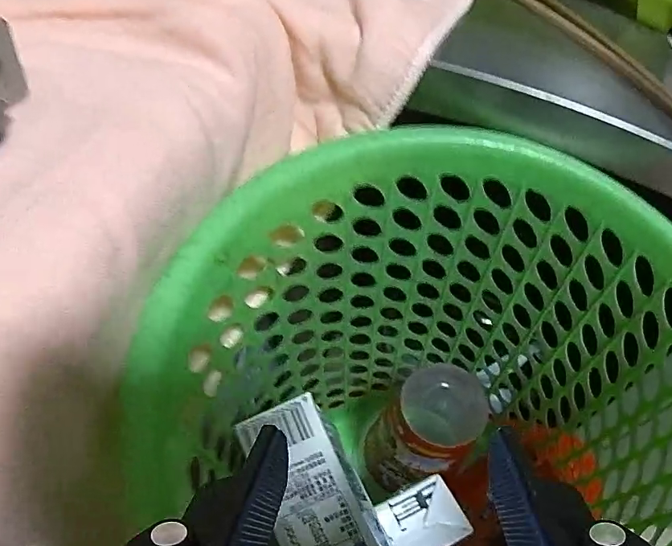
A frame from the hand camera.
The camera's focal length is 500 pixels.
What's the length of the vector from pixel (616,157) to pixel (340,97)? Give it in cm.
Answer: 14.7
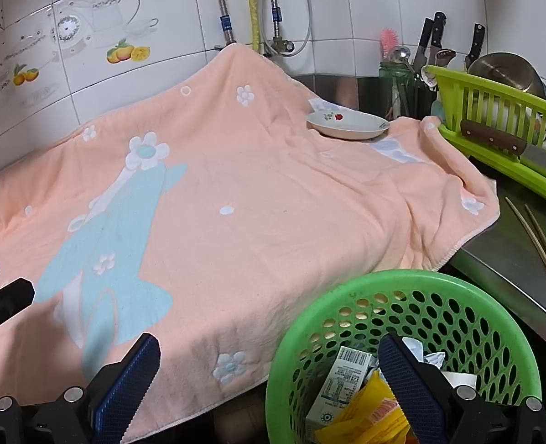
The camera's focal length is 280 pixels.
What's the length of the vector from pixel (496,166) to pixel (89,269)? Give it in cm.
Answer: 62.5
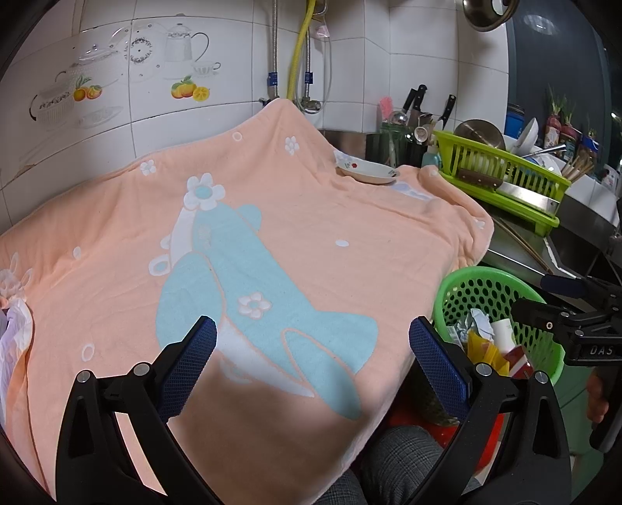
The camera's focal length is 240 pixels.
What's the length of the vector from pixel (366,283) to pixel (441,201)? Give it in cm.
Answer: 35.3
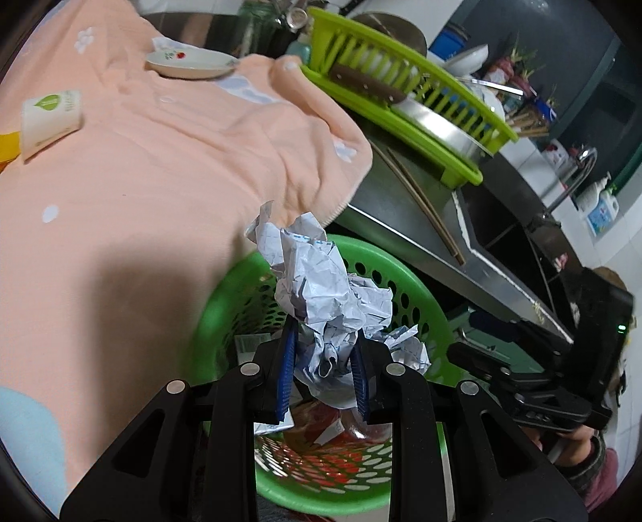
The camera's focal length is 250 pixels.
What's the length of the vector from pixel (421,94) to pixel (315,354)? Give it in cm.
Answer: 40.5
